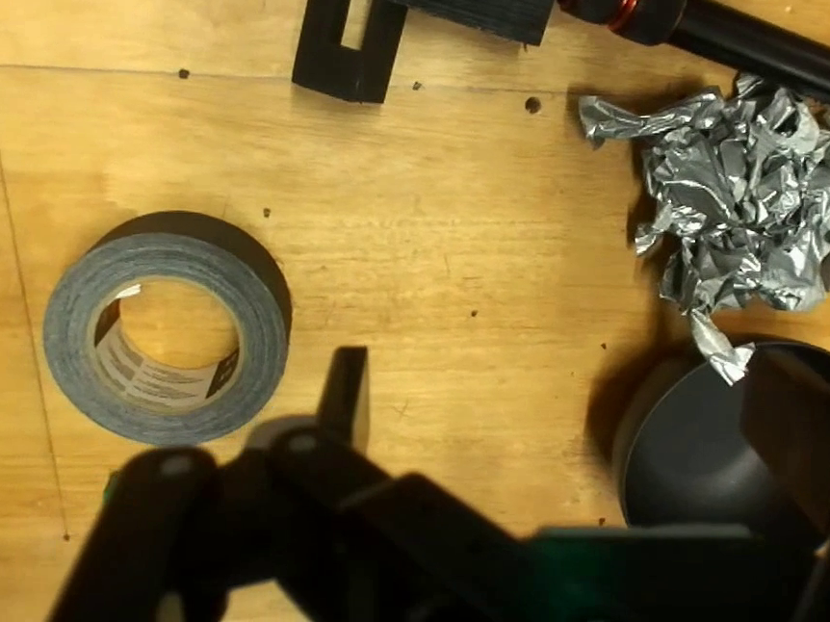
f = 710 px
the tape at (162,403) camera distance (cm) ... 40
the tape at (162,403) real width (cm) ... 13
